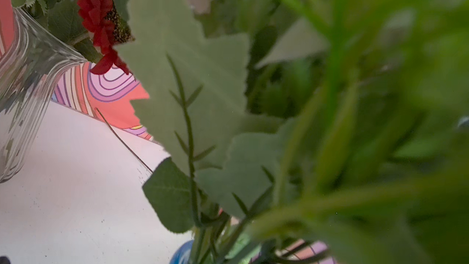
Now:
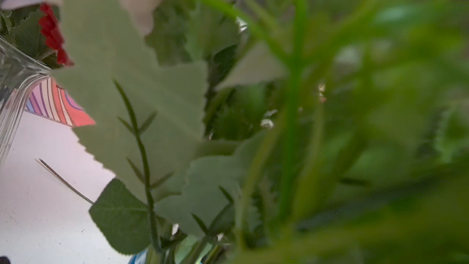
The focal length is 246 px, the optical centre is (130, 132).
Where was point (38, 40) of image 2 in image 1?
[71, 24]
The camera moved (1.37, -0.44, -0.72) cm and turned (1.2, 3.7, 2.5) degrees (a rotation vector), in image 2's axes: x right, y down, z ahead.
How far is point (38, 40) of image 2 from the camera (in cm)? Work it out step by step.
In image 1: (71, 24)
Lens distortion: small, but non-square pixels can throw off triangulation
Depth by eye ≈ 23.0 cm
